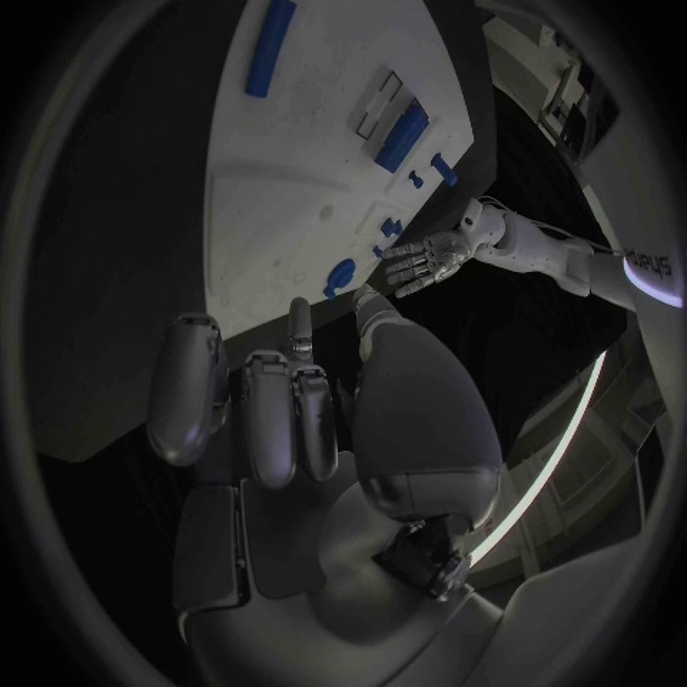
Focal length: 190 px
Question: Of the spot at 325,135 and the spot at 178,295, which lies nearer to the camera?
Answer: Closer: the spot at 325,135

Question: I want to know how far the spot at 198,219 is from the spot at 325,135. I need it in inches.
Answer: 4.9 inches or so.

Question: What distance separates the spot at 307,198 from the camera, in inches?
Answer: It's about 6.4 inches away.

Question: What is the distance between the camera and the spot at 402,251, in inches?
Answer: Roughly 15.6 inches.

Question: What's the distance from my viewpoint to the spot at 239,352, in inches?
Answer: I'd estimate 14.1 inches.

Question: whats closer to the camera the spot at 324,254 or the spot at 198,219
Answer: The spot at 198,219, by the look of it.

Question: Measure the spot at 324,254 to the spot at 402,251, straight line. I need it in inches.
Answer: It comes to 8.4 inches.

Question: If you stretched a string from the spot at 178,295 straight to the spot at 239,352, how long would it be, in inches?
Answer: Just about 8.0 inches.

